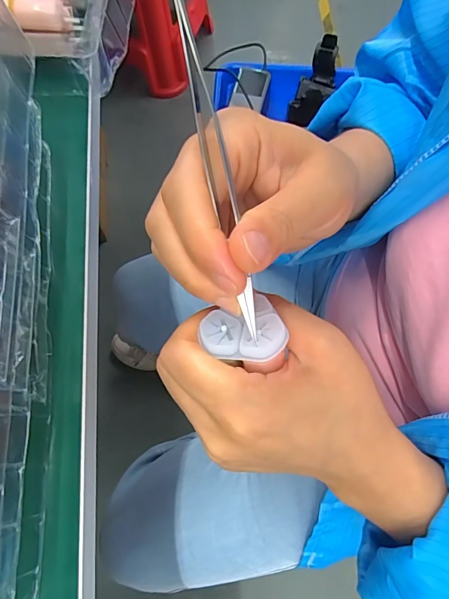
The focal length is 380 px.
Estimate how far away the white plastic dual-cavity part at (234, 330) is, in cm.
16.2
